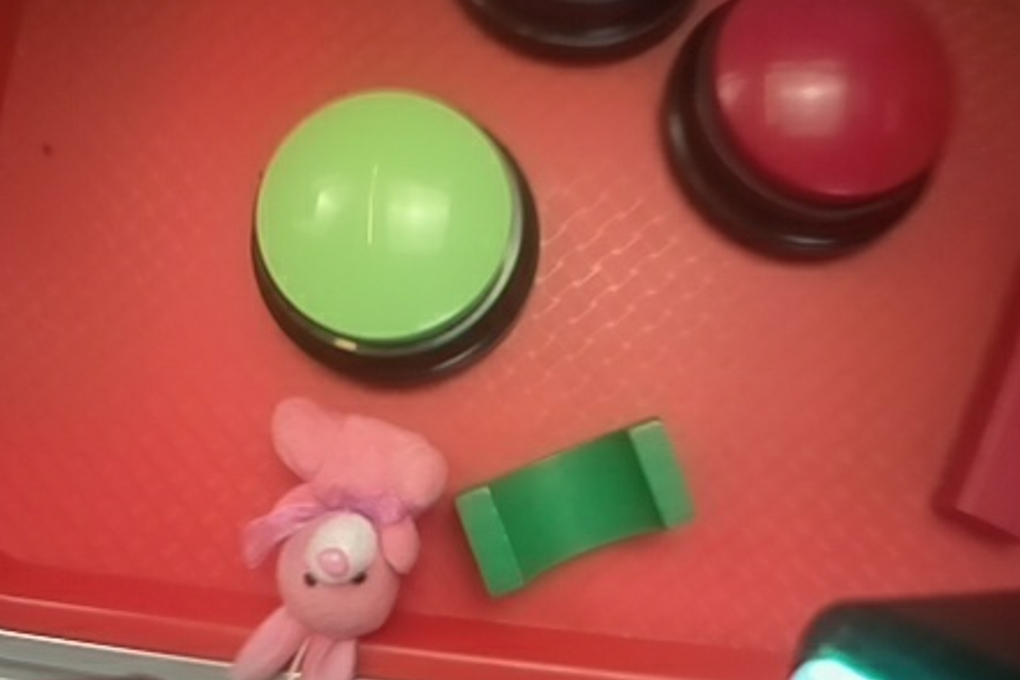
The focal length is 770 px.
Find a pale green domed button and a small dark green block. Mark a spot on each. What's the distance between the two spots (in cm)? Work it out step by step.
Pale green domed button: pixel (389, 232), depth ≈ 20.3 cm
Small dark green block: pixel (574, 503), depth ≈ 21.7 cm
Gap across the image ≈ 8.9 cm
Depth gap = 21.7 - 20.3 = 1.4 cm
Distance = sqrt(gap across the image^2 + depth gap^2) = sqrt(8.9^2 + 1.4^2) = 9.0 cm
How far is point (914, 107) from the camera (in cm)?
20.6
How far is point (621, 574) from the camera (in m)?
0.230
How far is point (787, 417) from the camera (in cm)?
23.3
